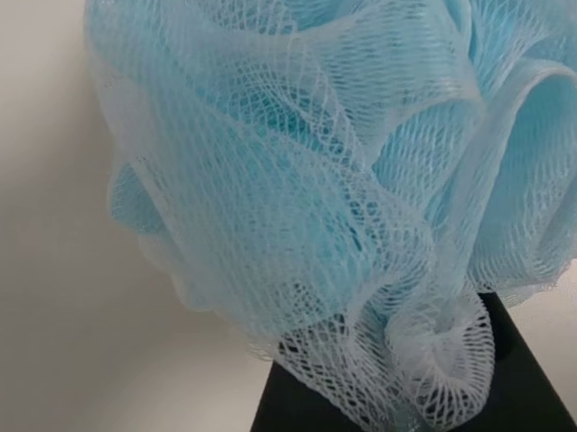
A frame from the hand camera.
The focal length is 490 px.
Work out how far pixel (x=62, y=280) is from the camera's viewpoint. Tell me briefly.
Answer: The depth is 260 millimeters.
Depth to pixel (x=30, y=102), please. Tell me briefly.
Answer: The camera is 267 millimeters from pixel (x=30, y=102).
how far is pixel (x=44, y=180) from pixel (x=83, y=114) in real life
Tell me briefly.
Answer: That's roughly 39 millimeters.
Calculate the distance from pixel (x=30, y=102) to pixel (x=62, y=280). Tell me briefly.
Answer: I'd say 94 millimeters.
